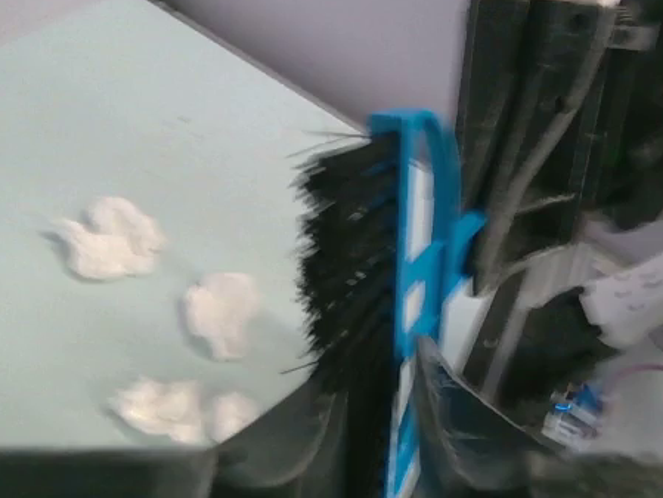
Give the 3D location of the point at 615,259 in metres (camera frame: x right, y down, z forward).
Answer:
(0.446, 0.016, 0.866)

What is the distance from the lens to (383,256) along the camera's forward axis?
0.124m

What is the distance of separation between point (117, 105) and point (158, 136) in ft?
0.225

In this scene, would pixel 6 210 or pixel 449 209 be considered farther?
pixel 6 210

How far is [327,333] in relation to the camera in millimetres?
115

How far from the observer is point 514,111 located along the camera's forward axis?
22.6cm

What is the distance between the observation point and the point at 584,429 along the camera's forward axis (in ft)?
2.157

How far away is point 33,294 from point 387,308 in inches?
21.36

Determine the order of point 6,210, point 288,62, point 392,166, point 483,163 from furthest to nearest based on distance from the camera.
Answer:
point 288,62 → point 6,210 → point 483,163 → point 392,166

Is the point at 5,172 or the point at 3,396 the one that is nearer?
the point at 3,396

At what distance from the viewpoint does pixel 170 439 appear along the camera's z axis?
1.748ft

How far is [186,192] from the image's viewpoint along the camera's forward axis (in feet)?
2.325

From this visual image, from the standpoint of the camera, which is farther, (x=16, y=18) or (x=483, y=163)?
(x=16, y=18)

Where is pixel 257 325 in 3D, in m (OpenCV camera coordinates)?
(-0.078, 0.083, 0.627)

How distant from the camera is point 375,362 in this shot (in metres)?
0.126

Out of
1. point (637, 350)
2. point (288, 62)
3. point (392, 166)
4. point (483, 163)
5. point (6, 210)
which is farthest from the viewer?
point (288, 62)

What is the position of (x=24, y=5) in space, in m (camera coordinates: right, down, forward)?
(-0.385, -0.307, 0.774)

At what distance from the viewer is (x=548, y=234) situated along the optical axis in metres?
0.250

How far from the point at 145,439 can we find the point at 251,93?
1.688 feet

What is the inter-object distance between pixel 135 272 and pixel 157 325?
65 mm

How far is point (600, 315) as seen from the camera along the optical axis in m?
0.554

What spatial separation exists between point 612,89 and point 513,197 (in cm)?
7.8

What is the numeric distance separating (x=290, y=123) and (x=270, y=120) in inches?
1.10
